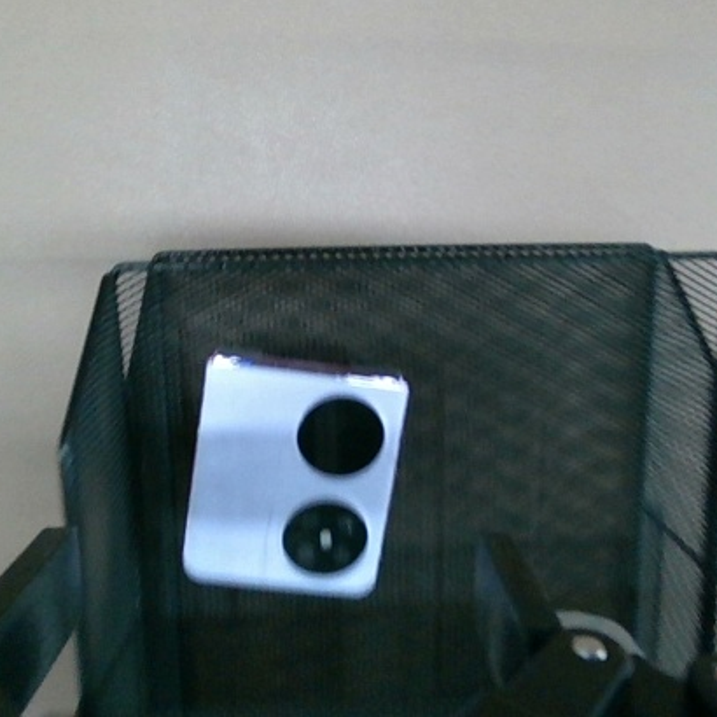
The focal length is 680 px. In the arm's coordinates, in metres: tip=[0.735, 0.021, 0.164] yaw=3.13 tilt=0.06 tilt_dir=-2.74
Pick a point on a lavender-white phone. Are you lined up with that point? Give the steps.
Lavender-white phone: at (292, 476)
Going straight down, the gripper lands at: (284, 444)
Gap right in the image: about 0.003 m
Gap up in the image: about -0.012 m
Image right, in the arm's axes = (cos(yaw), sin(yaw)) = (cos(3.13), sin(3.13)) = (-1.000, 0.012)
Image up, in the arm's axes = (-sin(yaw), cos(yaw)) = (-0.012, -1.000)
Move = gap right * image right + gap up * image up = 0.003 * (-1.000, 0.012) + (-0.012) * (-0.012, -1.000) = (-0.003, 0.012) m
Target = tip + move = (0.735, 0.021) + (-0.003, 0.012) = (0.732, 0.033) m
Distance to move = sqrt((-0.003)^2 + 0.012^2) = 0.012 m
Lined up (within 0.02 m)? 0.012 < 0.02, so yes
